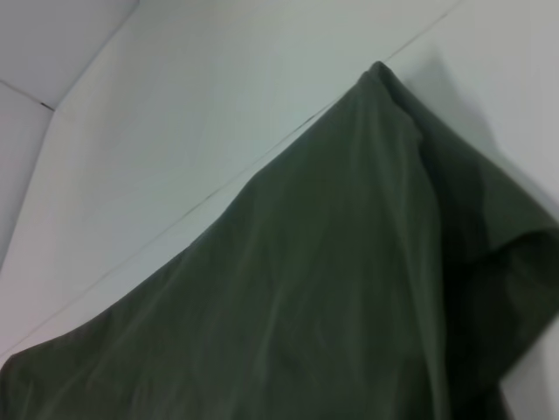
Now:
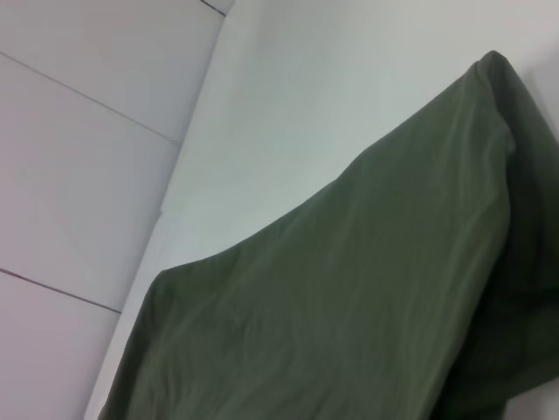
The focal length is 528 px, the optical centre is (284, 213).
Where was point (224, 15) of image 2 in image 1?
[55, 111]
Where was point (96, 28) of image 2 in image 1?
out of view
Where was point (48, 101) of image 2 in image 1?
out of view
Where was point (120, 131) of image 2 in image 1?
out of view
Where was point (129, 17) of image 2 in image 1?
out of view
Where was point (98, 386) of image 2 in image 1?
out of view
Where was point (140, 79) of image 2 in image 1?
out of view
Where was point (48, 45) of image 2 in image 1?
out of view
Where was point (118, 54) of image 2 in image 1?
out of view
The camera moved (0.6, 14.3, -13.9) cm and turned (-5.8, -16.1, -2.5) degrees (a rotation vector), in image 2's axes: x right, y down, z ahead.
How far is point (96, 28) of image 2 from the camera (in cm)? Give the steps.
In image 1: out of view, so can't triangulate
Estimated depth ≈ 114.8 cm
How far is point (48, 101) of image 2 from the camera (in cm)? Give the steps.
In image 1: out of view, so can't triangulate
Estimated depth ≈ 105.2 cm
